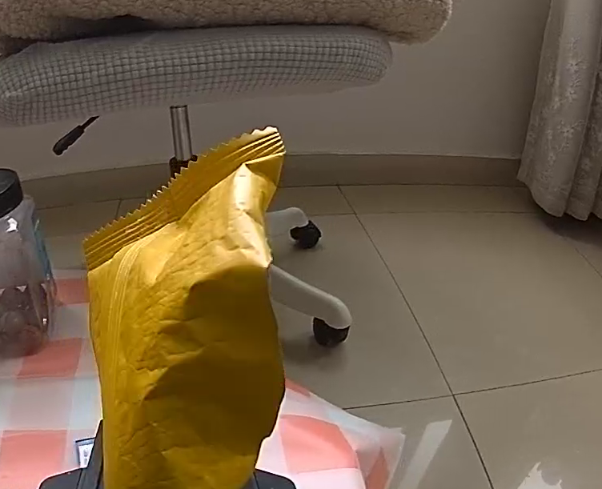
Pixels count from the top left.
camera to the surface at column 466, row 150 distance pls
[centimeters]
Estimated at 140.4 cm.
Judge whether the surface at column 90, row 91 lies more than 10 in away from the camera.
yes
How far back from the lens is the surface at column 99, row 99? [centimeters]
It's roughly 41.9 cm from the lens.
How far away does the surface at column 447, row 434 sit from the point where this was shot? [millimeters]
It's about 679 mm away.
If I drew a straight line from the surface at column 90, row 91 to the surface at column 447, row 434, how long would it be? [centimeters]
64.6 cm or so.
